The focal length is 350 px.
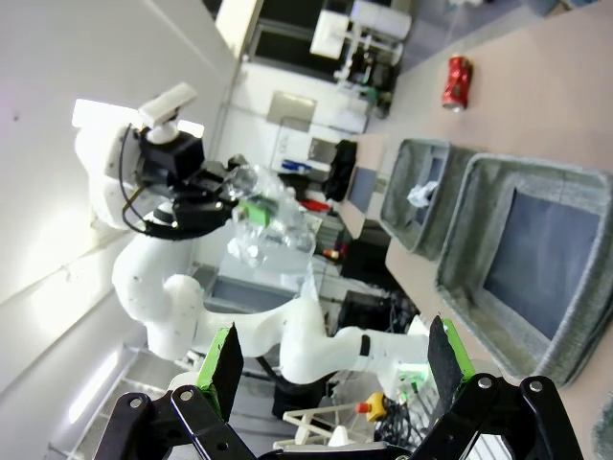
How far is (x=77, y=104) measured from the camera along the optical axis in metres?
1.787

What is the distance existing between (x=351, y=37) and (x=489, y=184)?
471.3cm

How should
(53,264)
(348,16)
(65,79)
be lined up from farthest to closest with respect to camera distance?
(348,16) > (53,264) > (65,79)

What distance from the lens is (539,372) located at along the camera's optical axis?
260 mm

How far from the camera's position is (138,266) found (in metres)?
0.602

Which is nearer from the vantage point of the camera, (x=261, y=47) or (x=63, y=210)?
(x=63, y=210)

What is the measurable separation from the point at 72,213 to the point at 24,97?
93.2 centimetres

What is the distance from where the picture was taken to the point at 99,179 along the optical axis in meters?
0.394

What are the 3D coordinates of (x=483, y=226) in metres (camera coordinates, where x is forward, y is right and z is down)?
(0.505, 0.282, -0.020)

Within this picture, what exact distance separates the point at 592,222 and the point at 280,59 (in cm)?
550.0

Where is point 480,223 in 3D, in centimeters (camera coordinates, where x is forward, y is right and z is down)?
(50.4, 27.6, -2.4)

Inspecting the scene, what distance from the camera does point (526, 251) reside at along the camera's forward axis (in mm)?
415

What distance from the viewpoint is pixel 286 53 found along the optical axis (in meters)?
4.967

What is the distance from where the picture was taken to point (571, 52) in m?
0.345

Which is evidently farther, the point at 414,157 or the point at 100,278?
the point at 100,278

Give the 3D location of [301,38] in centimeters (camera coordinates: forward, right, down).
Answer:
(488.6, -3.8, -312.2)

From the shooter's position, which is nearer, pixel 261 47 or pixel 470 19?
pixel 470 19

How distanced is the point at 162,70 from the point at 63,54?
4.846ft

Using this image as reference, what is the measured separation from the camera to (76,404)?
2.300 metres

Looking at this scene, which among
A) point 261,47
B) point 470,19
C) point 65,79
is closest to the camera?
point 65,79

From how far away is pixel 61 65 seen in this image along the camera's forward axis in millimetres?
1509

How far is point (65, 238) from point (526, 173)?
2471 mm

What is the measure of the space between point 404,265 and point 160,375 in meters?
3.333
